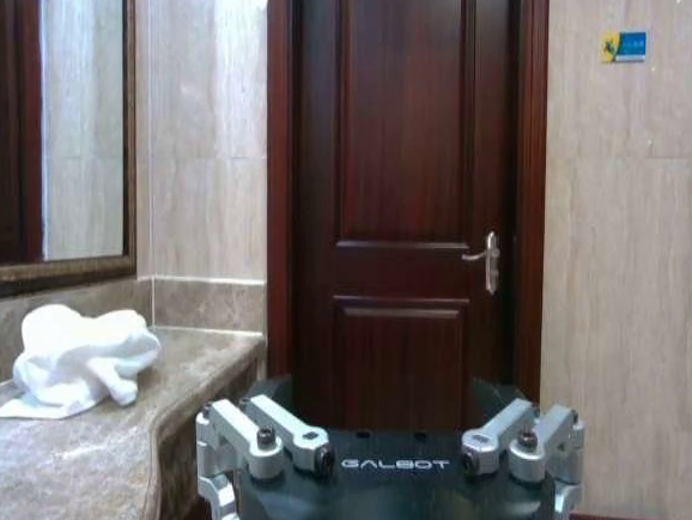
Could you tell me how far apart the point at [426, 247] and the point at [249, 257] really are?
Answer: 0.55 metres
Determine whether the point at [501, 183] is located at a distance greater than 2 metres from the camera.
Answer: no
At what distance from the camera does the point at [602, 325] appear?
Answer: 1.08 metres
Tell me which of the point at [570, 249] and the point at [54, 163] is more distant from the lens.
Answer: the point at [54, 163]
